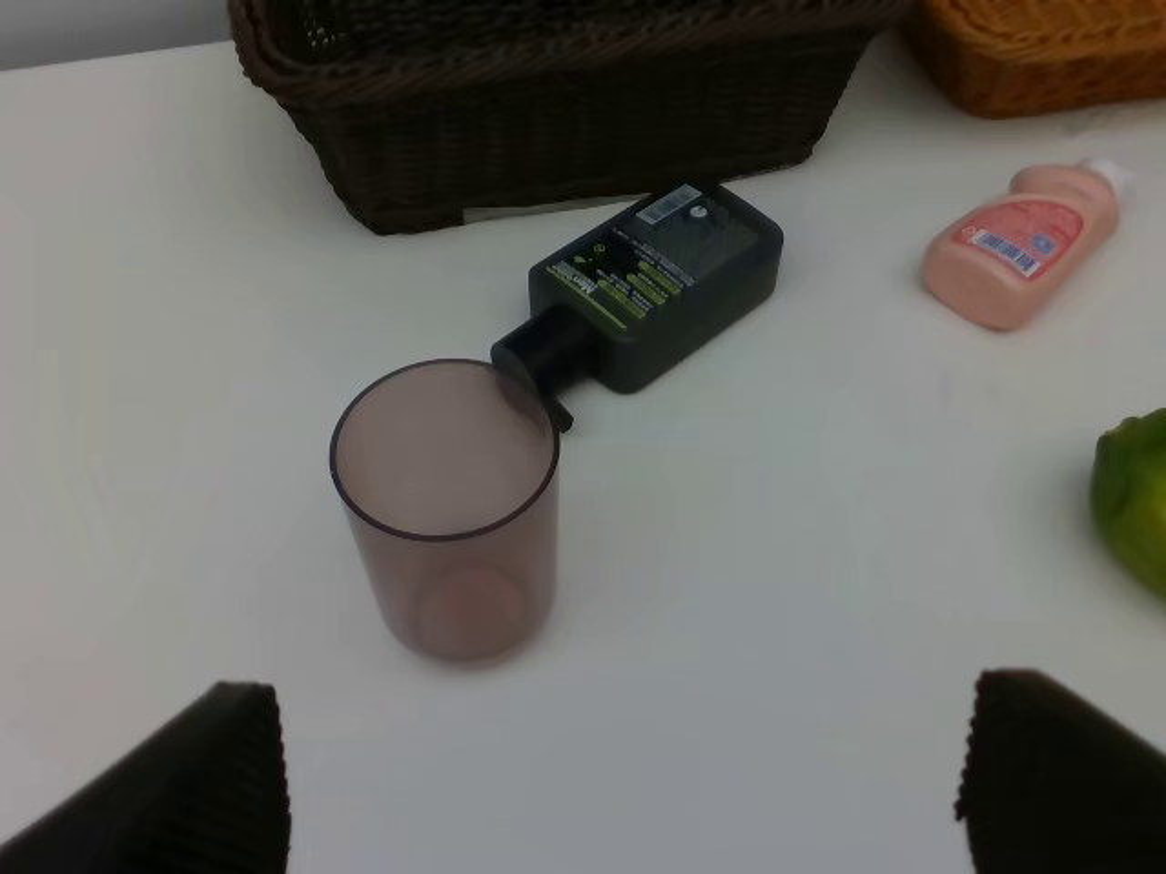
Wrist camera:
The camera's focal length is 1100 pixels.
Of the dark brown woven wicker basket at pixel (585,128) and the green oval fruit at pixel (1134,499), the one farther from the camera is the dark brown woven wicker basket.
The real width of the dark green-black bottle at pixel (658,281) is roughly 0.068 m.
